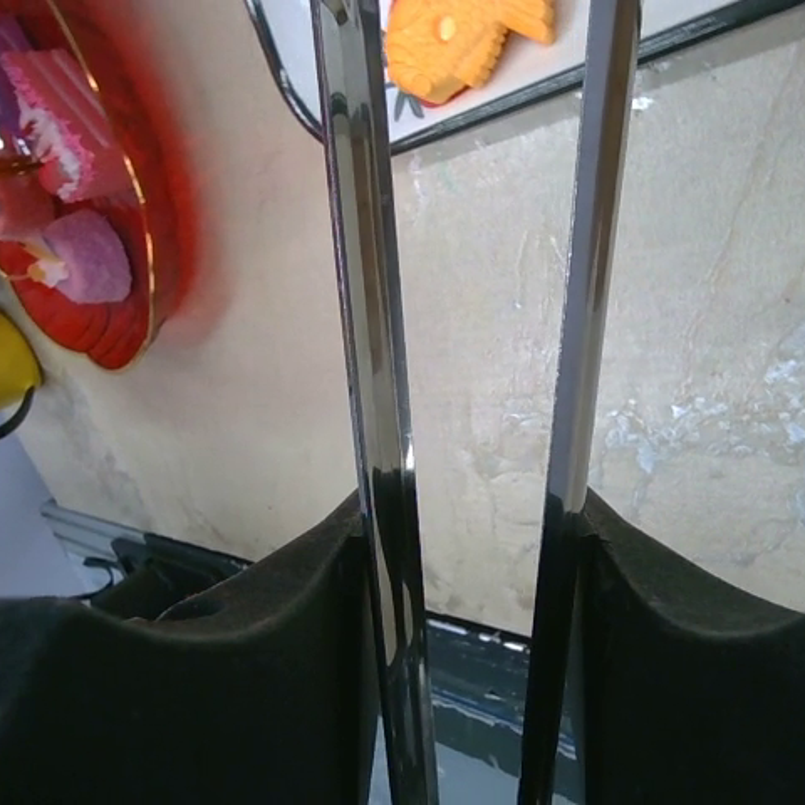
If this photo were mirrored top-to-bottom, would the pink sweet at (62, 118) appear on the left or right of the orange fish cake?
Left.

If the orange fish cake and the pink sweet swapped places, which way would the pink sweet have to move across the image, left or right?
Right.

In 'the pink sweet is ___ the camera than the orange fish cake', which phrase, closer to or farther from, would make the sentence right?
Farther from.

